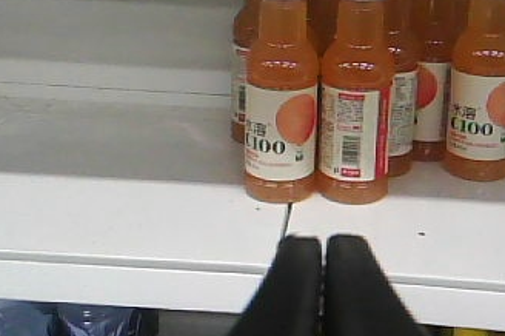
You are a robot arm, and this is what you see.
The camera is 0.309m above the shelf.
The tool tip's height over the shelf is 0.240m.
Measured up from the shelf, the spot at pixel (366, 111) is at 0.087m.
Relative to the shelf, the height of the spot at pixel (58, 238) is 0.000m.
